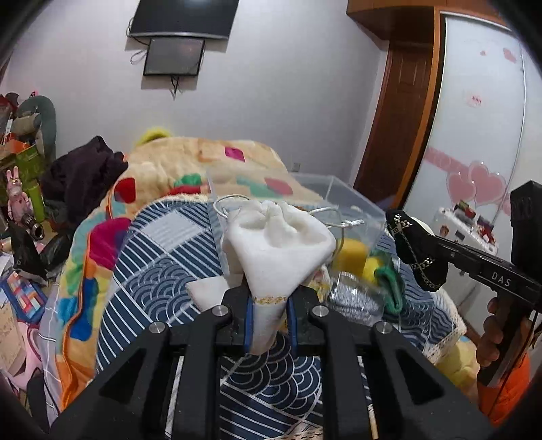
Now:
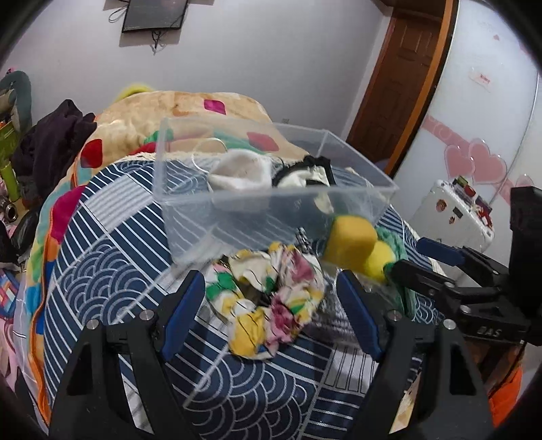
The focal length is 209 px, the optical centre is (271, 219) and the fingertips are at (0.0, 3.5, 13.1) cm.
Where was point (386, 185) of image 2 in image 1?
[381, 216]
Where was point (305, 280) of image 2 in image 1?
[317, 277]
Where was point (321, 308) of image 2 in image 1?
[330, 297]
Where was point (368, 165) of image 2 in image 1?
[367, 204]
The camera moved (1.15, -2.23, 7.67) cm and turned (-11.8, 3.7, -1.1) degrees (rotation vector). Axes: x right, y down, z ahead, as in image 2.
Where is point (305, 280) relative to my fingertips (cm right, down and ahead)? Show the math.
In image 1: (317, 277)
Lens distortion: small
Corrected for the turn = (317, 277) rotated by (11.8, -3.7, 1.1) degrees = (301, 233)
Shift in y = 233 - 280 = -47 px
Pixels from centre = 233 - 219 = 14 px
Depth = (focal length * move down - pixels from centre * move ahead) / shift = (209 * (-2.23) - 14 * 7.67) / (-47) = (-466.07 - 107.38) / (-47) = -573.45 / (-47) = 12.2 cm
Right of the camera = (x - centre x) * depth / focal length = (305 - 271) * 12.2 / 209 = 2.0 cm
Down from the camera = (y - centre y) * depth / focal length = (280 - 219) * 12.2 / 209 = 3.6 cm
Offset = (right, down, depth) - fingertips = (2.0, 3.6, 12.2) - (0.0, 3.5, 13.1) = (2.0, 0.1, -0.9) cm
If I closed now, would that point be between the fingertips? maybe
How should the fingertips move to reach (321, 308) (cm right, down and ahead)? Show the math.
In image 1: (330, 297)
Lens distortion: small
Corrected for the turn = (330, 297) rotated by (11.8, -3.7, 1.1) degrees = (312, 251)
Shift in y = 251 - 308 = -57 px
Pixels from centre = 251 - 219 = 32 px
Depth = (focal length * move down - pixels from centre * move ahead) / shift = (209 * (-2.23) - 32 * 7.67) / (-57) = (-466.07 - 245.44) / (-57) = -711.51 / (-57) = 12.5 cm
Right of the camera: about 3.3 cm
Down from the camera: about 5.9 cm
Offset = (right, down, depth) - fingertips = (3.3, 5.9, 12.5) - (0.0, 3.5, 13.1) = (3.3, 2.4, -0.6) cm
If I closed now, would that point be between the fingertips? no
